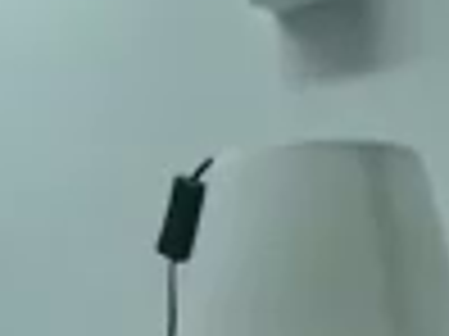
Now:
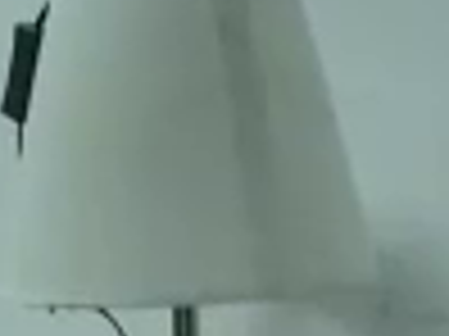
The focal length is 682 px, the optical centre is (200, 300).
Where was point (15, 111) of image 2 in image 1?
[172, 251]
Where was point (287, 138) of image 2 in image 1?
[424, 296]
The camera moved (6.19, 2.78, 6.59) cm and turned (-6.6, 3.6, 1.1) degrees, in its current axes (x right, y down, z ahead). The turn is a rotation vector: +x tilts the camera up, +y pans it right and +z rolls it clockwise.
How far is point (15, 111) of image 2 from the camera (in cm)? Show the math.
Match in image 1: (172, 251)
Lens distortion: too large to triangulate
Estimated depth ≈ 41.7 cm
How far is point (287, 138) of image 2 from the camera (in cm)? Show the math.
Match in image 1: (424, 296)
Lens distortion: too large to triangulate
Estimated depth ≈ 31.6 cm
